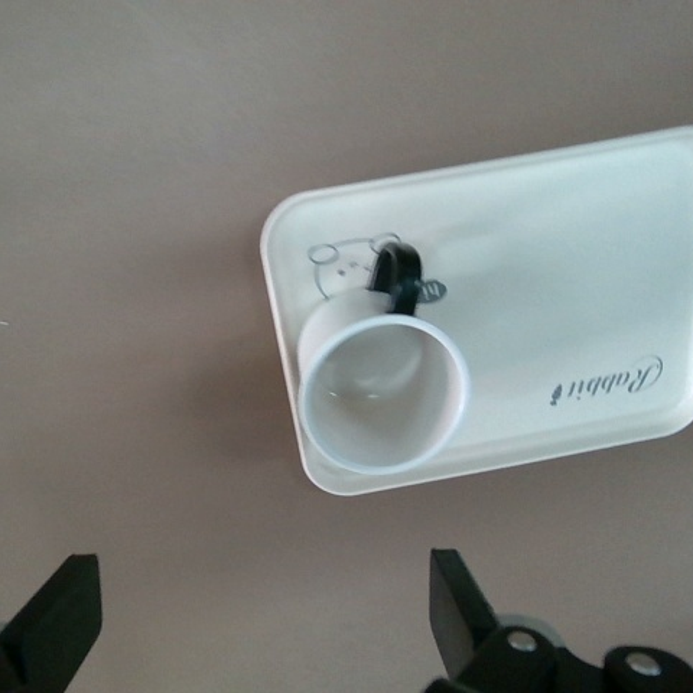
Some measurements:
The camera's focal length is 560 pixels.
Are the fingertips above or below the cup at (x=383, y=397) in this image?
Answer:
below
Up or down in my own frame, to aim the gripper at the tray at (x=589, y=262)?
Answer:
up
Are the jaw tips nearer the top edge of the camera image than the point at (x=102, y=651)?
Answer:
yes
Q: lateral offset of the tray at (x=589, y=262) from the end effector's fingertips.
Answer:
20.5 cm to the right
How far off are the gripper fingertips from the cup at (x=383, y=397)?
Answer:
approximately 24.3 cm
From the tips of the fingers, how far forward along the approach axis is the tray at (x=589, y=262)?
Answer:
approximately 22.6 cm
